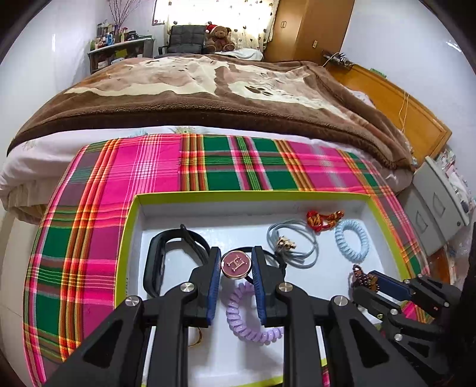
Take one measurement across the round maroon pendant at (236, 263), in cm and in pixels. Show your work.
Actual span ≈ 2.0 cm
Opposite edges: (236, 249), (236, 279)
Span in the image = 279 - 249 = 30 px
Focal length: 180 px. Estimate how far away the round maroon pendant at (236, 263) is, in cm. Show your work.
Depth = focal length × actual span / span in the image = 180 × 2.0 / 30 = 12.0 cm
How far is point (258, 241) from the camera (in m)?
0.169
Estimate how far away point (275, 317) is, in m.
0.065
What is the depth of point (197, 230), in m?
0.165
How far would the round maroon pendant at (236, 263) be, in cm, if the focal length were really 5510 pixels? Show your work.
Depth = focal length × actual span / span in the image = 5510 × 2.0 / 30 = 367.3 cm
